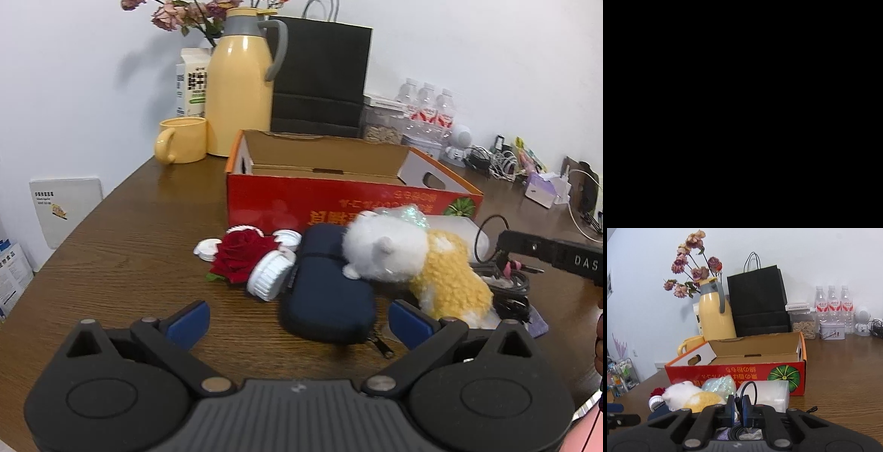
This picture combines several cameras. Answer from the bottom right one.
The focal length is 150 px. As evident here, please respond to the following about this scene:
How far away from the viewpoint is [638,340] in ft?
4.25

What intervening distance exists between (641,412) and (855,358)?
0.59m

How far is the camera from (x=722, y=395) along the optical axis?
232 millimetres

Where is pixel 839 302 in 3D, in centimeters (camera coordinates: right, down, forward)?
(42.2, -18.5, 57.7)

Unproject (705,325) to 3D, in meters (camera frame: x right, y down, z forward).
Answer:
(-0.164, -0.062, 0.619)

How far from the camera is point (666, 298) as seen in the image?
100.3cm

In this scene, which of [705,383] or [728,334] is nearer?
[705,383]

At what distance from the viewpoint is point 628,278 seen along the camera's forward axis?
3.702 ft

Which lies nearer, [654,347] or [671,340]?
[671,340]

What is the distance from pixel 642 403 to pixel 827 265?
35.00 inches

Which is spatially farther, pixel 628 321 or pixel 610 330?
pixel 610 330

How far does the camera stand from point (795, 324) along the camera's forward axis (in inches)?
23.91

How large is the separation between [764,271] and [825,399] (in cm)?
55.2

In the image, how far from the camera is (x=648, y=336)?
47.57 inches

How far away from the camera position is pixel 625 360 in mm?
1414

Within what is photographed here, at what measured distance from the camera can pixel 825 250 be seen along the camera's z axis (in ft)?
1.84

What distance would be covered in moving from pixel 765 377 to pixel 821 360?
221 millimetres

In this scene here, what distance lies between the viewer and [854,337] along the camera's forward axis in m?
0.53

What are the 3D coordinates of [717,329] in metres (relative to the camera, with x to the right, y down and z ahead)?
(-0.108, -0.041, 0.607)

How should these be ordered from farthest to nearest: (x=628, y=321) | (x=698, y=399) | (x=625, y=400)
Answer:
(x=628, y=321) > (x=625, y=400) > (x=698, y=399)

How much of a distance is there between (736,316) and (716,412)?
652 millimetres

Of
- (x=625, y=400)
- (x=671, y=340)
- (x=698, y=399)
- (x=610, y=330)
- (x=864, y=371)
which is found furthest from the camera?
(x=610, y=330)

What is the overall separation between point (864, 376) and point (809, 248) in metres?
0.62
